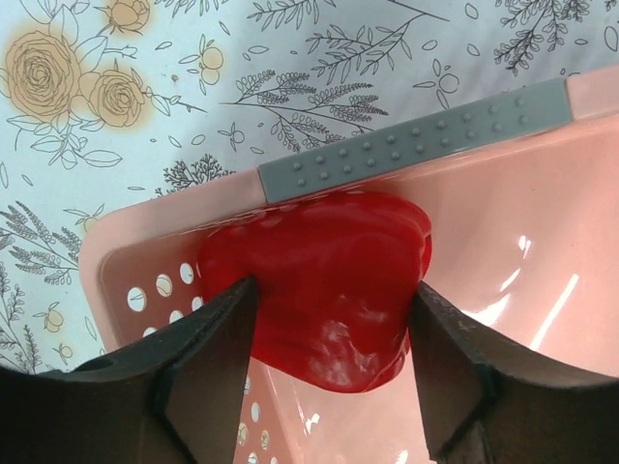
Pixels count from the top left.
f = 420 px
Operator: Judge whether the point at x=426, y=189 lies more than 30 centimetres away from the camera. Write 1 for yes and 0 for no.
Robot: 0
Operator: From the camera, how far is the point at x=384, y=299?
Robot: roughly 13.3 centimetres
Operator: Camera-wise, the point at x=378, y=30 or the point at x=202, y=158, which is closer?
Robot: the point at x=378, y=30
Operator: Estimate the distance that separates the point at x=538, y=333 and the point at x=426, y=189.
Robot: roughly 8.4 centimetres
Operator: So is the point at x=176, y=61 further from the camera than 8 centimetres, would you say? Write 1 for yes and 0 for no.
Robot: 1
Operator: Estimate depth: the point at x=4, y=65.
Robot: roughly 21.6 centimetres
